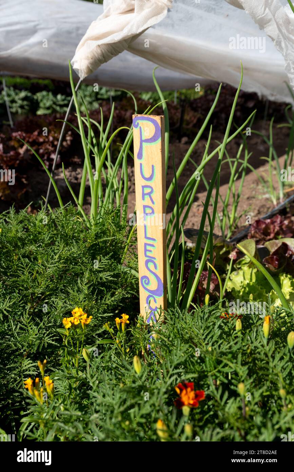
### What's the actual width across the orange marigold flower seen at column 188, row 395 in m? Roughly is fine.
0.04 m

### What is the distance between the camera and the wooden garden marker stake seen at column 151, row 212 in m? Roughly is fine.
0.98 m

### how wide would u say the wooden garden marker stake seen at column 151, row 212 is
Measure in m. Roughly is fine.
0.05 m

